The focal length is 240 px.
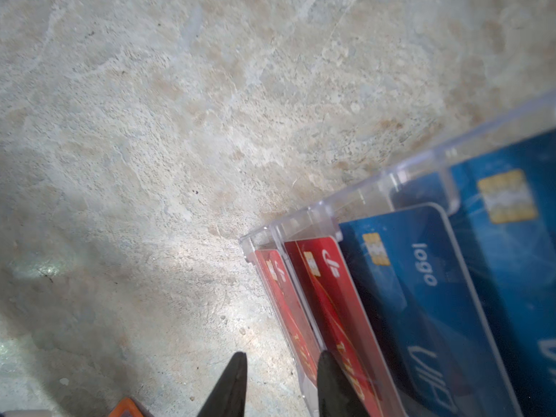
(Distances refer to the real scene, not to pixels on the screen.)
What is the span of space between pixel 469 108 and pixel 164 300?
22.4 cm

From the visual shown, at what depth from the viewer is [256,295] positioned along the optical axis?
162 mm

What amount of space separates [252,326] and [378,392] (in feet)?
0.306

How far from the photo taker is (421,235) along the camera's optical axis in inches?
2.46

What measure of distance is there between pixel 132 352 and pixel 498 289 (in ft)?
0.743

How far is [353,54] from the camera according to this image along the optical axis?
0.145m

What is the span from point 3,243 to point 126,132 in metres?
0.146

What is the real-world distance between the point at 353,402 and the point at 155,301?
0.160 m

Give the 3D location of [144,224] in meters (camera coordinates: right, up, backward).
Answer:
(-0.097, -0.012, -0.175)

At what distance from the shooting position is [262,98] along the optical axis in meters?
0.156

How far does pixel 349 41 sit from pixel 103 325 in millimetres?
254

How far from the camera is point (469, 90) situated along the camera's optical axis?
0.445 ft

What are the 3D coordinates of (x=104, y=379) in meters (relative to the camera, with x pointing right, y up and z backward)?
(-0.142, -0.131, -0.188)

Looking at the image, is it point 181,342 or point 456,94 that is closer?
point 456,94

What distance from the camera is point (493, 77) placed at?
134 millimetres

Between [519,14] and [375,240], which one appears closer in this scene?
[375,240]

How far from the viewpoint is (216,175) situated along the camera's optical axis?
164 millimetres

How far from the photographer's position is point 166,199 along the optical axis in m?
0.171

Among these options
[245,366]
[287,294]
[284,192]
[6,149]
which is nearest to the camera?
[245,366]

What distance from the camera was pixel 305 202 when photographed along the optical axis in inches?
6.06

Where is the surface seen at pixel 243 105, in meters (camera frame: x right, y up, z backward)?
(-0.022, 0.060, -0.158)

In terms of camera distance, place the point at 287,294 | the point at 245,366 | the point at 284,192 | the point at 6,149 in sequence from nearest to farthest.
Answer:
1. the point at 245,366
2. the point at 287,294
3. the point at 284,192
4. the point at 6,149
